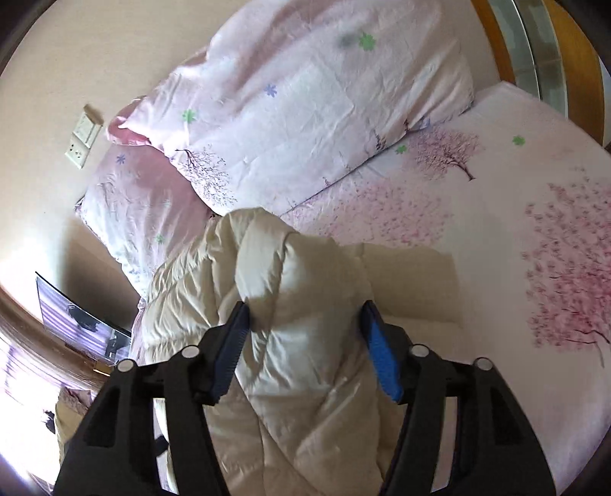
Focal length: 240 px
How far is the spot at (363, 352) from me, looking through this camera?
about 110 millimetres
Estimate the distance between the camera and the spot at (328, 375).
about 102 millimetres
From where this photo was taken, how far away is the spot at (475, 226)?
about 191 millimetres
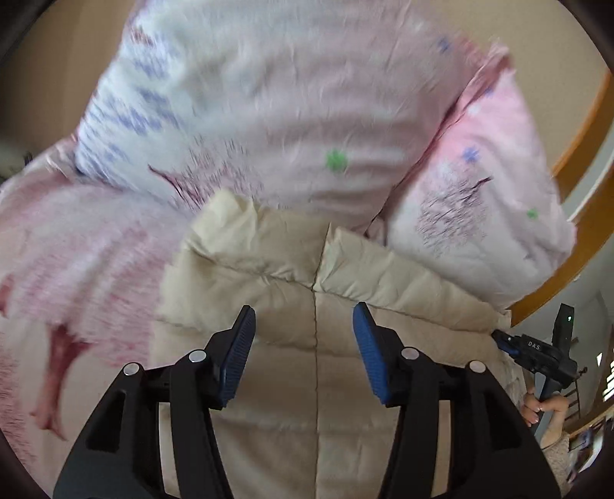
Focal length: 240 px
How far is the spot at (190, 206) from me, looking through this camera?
about 206 millimetres
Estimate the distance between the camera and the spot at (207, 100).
about 158 millimetres
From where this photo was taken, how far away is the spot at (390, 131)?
about 211 millimetres
